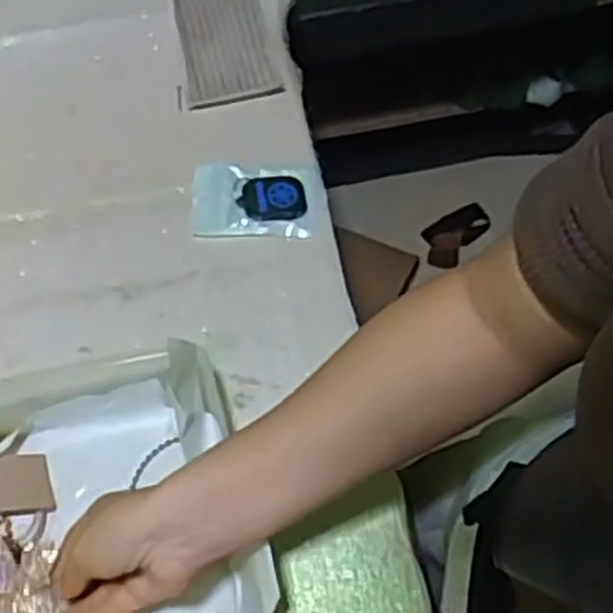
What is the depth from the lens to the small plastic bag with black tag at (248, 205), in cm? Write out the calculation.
Opposite edges: (191, 197), (318, 197)
Actual span across the line of sight ≈ 10.1 cm
Apparent span = 318 − 191 = 127 px
Focal length ≈ 870 px
Depth = focal length × actual span ÷ apparent span = 870 × 10.1 ÷ 127 = 69.2 cm
